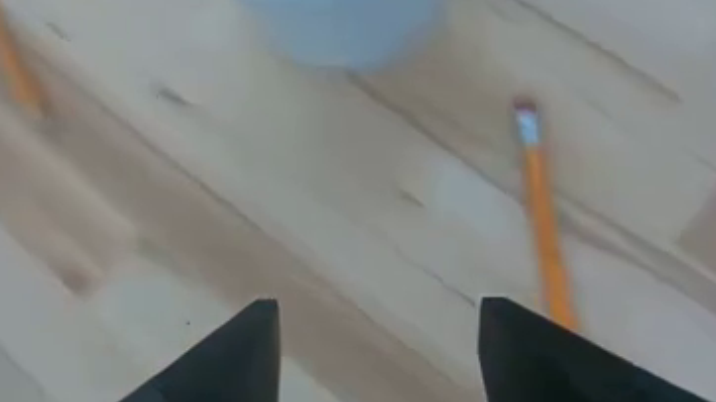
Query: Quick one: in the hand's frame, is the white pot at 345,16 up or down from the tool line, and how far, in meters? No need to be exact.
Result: It's 0.04 meters up.
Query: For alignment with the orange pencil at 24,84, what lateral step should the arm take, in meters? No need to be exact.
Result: From here, 0.16 meters to the left.
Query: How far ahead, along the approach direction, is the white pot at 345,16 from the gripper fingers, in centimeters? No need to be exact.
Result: About 16 centimeters, forward only.
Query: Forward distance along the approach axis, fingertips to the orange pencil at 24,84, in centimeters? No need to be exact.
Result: 23 centimeters or so.
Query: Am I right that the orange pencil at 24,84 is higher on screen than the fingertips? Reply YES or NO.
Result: YES.
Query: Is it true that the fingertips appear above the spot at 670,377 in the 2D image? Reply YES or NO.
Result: YES.
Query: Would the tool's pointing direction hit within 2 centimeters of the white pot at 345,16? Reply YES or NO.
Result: NO
